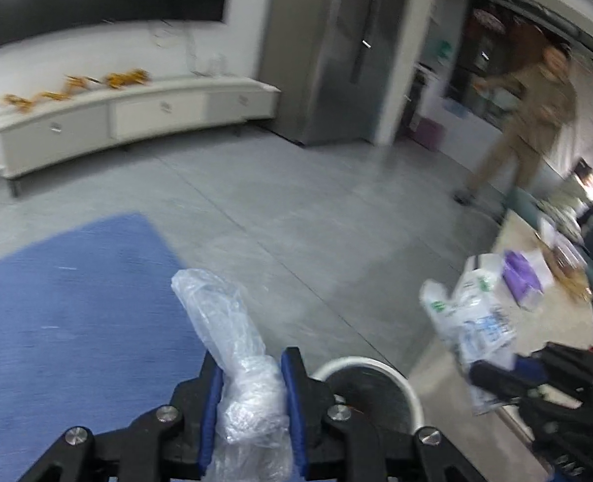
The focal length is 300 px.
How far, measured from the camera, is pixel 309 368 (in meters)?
0.802

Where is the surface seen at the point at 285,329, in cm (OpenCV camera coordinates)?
(-3.1, 26.7, 88.9)

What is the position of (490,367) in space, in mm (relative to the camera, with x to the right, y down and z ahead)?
(121, 70, 143)

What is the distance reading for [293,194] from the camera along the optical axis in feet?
5.098

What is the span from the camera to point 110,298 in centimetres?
29.0

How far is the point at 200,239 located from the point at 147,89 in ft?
3.201

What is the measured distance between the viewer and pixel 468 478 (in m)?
0.046

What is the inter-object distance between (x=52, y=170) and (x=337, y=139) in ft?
6.722

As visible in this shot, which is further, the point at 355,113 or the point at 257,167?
the point at 355,113

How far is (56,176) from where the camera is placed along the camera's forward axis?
1247mm

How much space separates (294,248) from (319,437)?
1.133 metres

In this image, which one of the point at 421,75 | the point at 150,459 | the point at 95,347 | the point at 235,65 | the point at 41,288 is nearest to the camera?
the point at 150,459

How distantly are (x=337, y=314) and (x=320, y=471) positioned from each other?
3.134 feet

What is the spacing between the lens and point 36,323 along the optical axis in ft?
0.763

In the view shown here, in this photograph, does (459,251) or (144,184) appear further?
(459,251)

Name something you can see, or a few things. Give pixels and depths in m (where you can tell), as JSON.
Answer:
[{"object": "white trash bin", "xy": [400, 388], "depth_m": 0.535}, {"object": "blue rug", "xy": [26, 339], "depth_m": 0.215}, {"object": "crumpled clear plastic wrap", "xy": [237, 354]}, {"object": "person", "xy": [524, 112]}, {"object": "grey tiled floor", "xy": [307, 220], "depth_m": 1.390}, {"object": "steel fridge", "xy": [336, 44], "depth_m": 1.709}]

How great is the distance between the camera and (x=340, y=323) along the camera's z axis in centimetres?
96.3

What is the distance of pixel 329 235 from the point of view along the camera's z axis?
133.9 cm
